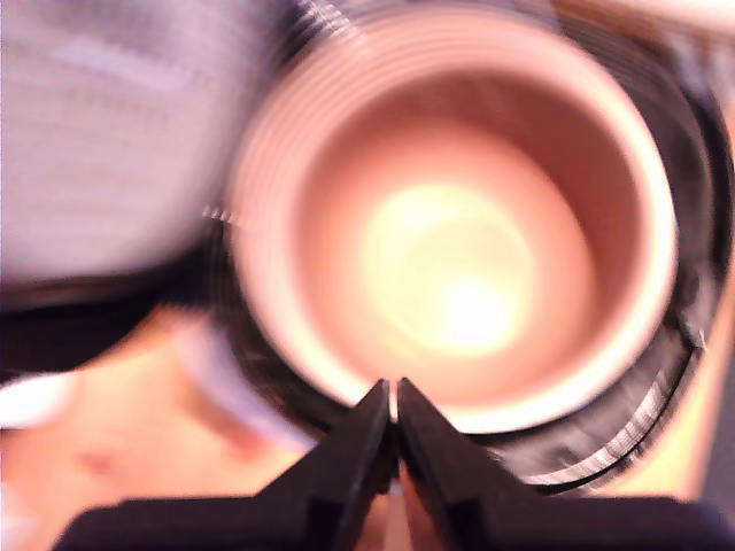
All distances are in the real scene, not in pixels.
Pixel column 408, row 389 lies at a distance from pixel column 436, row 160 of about 226 millimeters.
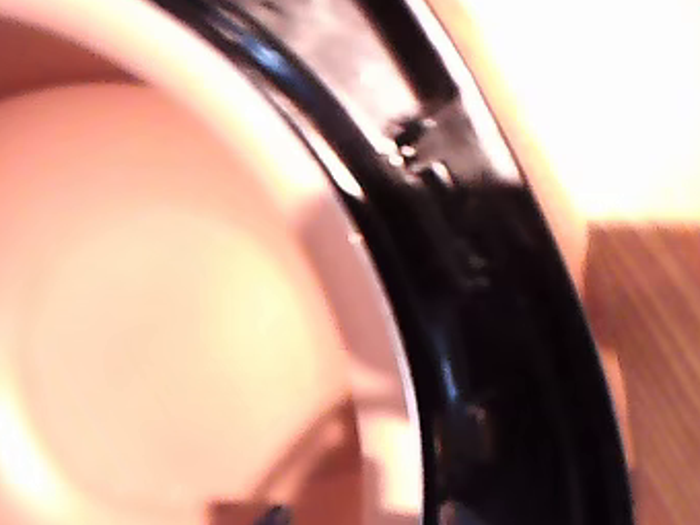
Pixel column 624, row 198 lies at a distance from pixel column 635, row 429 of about 78 millimeters.
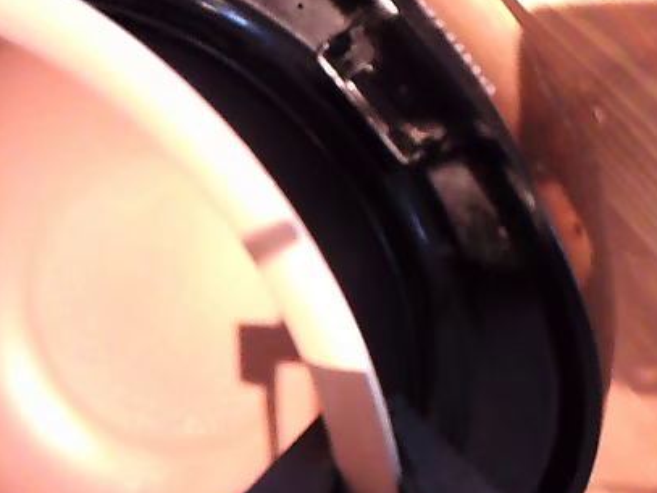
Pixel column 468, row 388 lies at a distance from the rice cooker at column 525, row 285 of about 28 millimeters.
